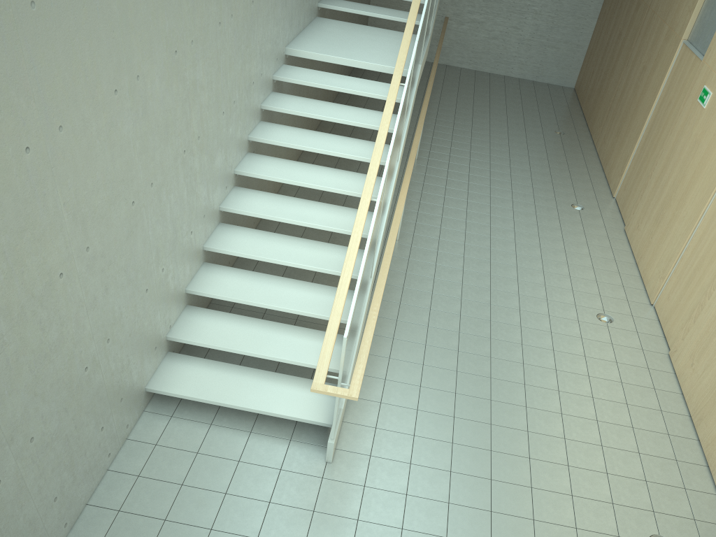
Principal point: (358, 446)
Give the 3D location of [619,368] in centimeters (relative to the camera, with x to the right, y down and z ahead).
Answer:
(261, -77, 593)

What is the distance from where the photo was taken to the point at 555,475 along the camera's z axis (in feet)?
15.7

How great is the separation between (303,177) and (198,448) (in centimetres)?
306

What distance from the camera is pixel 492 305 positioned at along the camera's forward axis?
21.2 feet

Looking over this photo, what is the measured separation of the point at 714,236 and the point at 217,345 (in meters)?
4.87

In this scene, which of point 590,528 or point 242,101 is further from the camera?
point 242,101

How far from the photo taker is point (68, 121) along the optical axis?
3.03 metres

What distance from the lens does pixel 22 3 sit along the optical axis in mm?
2552

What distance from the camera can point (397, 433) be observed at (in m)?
4.91

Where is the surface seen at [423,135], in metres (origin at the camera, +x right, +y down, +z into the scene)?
(1.08, -5.15, 9.86)

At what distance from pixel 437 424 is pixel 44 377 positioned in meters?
2.99

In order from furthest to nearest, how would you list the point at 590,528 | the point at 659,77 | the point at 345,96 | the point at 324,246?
the point at 345,96 → the point at 659,77 → the point at 324,246 → the point at 590,528

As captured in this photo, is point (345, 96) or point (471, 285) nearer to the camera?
point (471, 285)

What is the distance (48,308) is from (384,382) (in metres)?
2.88

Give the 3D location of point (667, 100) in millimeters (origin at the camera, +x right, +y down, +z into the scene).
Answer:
(3998, -4471, 7677)

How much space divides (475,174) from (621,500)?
624cm

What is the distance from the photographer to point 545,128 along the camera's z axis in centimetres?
1090

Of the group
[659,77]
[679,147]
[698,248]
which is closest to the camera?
[698,248]

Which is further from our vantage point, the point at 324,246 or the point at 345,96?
the point at 345,96

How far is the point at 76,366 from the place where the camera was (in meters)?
3.58

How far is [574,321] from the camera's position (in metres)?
6.44

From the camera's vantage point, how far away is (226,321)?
16.9 ft

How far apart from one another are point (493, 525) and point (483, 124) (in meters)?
8.99
